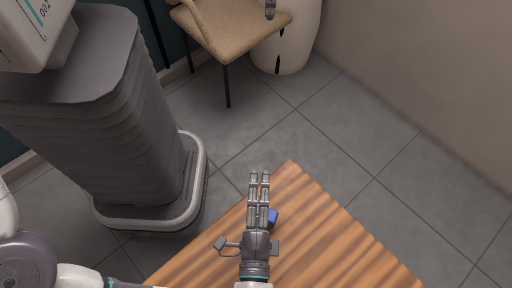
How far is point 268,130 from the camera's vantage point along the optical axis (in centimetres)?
184.0

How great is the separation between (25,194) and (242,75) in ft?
4.48

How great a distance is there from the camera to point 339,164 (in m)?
1.75

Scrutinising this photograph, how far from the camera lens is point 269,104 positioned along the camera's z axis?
6.324 feet

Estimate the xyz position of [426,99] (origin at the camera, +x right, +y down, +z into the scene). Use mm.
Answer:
(921, -240, 1705)

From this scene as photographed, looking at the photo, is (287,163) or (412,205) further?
(412,205)

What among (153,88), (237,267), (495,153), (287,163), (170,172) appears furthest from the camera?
(495,153)

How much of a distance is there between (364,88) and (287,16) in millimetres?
723

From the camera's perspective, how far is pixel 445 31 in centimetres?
141.1

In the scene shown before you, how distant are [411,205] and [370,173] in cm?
25.6

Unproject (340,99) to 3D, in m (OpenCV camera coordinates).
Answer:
(0.524, -0.276, 1.958)

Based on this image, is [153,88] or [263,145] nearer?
[153,88]

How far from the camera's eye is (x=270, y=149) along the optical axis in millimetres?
1781

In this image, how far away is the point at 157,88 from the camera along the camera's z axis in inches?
39.18

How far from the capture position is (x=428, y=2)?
4.564 ft

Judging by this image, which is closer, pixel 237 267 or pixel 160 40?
pixel 237 267

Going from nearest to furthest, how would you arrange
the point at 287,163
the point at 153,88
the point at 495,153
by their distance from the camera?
1. the point at 287,163
2. the point at 153,88
3. the point at 495,153

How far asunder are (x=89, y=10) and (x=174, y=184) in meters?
0.69

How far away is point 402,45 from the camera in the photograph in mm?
1618

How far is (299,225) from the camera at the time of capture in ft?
2.62

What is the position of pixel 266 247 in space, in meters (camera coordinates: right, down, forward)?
(0.020, 0.195, 0.596)

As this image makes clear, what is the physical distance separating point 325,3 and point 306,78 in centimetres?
44.8

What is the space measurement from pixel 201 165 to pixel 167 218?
0.28 meters
